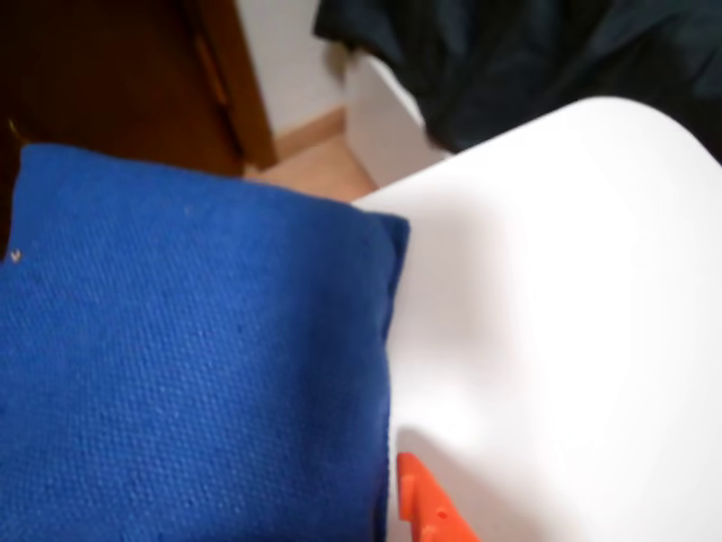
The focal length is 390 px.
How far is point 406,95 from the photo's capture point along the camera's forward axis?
1.524ft

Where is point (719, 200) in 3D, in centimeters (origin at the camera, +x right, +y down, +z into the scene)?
(10.3, -2.2, 11.1)

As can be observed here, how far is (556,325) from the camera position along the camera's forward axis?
3.96 inches

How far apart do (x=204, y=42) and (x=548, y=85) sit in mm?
431

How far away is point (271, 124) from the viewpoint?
2.229ft

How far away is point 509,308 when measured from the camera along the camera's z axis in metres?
0.102

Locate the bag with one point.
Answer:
[192, 360]

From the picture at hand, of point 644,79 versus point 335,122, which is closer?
point 644,79

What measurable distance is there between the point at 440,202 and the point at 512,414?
5.8 centimetres

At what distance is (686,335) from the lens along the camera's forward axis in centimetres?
9.9

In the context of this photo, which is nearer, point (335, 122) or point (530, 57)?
point (530, 57)

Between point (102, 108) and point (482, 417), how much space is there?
522 mm

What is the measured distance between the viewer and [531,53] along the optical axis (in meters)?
0.314

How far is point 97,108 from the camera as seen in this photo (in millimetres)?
437

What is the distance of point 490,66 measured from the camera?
1.140ft

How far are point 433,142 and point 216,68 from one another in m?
0.327

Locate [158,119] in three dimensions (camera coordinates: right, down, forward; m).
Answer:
(-0.266, -0.210, 0.520)

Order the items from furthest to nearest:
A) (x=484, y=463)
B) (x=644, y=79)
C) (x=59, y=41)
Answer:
1. (x=59, y=41)
2. (x=644, y=79)
3. (x=484, y=463)
